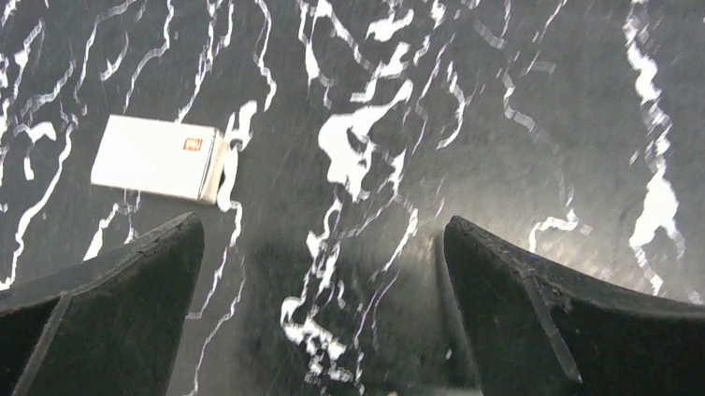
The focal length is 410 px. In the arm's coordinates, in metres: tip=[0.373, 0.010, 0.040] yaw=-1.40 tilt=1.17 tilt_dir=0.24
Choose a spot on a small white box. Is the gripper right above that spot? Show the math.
Small white box: at (159, 157)
Spot straight below the gripper: (332, 233)
Offset right in the picture: about -0.075 m
Offset up in the picture: about 0.033 m
Picture right, in the arm's axes = (cos(yaw), sin(yaw)) = (cos(-1.40), sin(-1.40)) = (0.170, -0.985)
Picture up, in the arm's axes = (-sin(yaw), cos(yaw)) = (0.985, 0.170)
Move = offset right * picture right + offset up * picture up = -0.075 * (0.170, -0.985) + 0.033 * (0.985, 0.170) = (0.020, 0.079) m
Goal = tip + move = (0.373, 0.010) + (0.020, 0.079) = (0.393, 0.089) m
Length of the move = sqrt(0.020^2 + 0.079^2) = 0.081 m
Lined up (within 0.02 m)? 0.081 >= 0.02, so no
